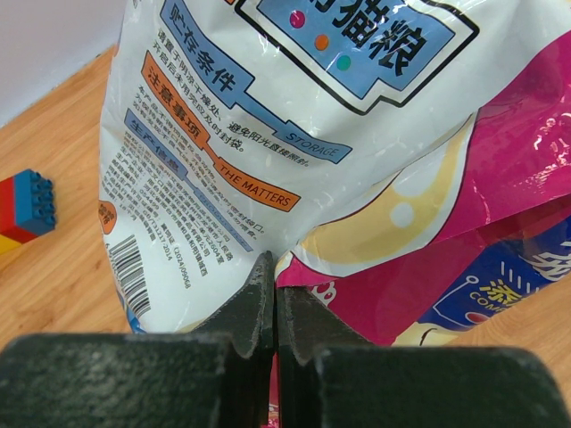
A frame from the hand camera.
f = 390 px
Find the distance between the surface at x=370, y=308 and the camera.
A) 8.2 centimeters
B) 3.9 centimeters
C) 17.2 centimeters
C) 17.2 centimeters

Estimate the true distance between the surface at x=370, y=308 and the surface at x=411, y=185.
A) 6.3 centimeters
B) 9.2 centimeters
B) 9.2 centimeters

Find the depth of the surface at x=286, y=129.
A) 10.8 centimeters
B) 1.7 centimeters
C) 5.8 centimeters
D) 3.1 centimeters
A) 10.8 centimeters

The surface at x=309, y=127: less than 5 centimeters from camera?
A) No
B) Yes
A) No

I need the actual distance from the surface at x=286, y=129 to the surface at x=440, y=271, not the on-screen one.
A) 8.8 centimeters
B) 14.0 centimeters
A) 8.8 centimeters

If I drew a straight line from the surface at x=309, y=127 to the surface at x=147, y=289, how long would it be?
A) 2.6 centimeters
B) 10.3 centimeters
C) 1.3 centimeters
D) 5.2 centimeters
B) 10.3 centimeters

